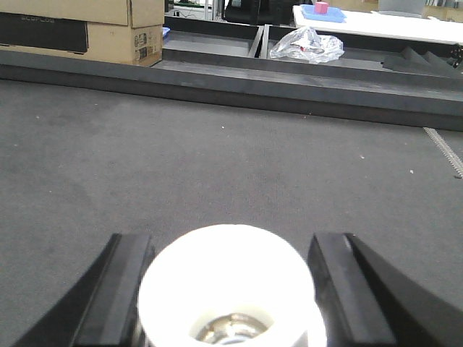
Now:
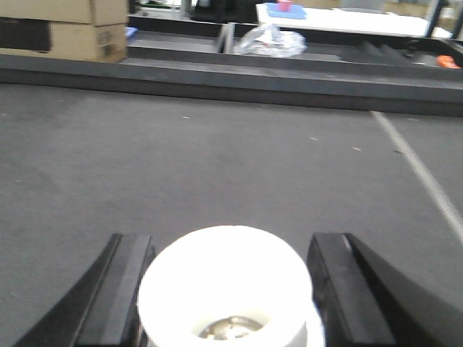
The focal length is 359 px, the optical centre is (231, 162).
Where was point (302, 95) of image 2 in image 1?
[348, 107]
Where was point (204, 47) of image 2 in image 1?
[239, 50]
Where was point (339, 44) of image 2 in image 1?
[380, 50]
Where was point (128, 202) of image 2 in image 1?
[164, 221]
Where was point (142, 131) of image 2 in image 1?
[178, 141]
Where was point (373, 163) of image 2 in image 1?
[430, 189]
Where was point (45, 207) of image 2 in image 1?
[78, 223]
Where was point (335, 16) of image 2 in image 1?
[375, 20]
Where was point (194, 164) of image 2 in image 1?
[234, 181]
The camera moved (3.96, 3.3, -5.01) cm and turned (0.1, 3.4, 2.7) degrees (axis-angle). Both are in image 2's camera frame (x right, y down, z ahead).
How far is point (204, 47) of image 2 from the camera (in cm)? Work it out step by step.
In image 1: (239, 50)
Lens distortion: small
With the camera's turn undone = (239, 50) rotated by (-0.1, -3.4, -2.7) degrees = (212, 51)
Shift in x = 212 - 204 = 8 px, too small to triangulate
Depth ≈ 173.3 cm
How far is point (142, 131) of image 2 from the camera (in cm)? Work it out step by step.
In image 1: (178, 141)
Lens distortion: small
With the camera's turn undone = (178, 141) rotated by (-0.1, -3.4, -2.7) degrees = (155, 144)
Shift in x = 155 - 142 = 13 px
Pixels from centre = 155 - 231 = -76 px
Depth = (focal length · move right - pixels from centre · move ahead) / shift = (359 · 3.96 - (-76) · (-5.01)) / 13 = (1421.64 - 380.76) / 13 = 1040.88 / 13 = 80.1 cm
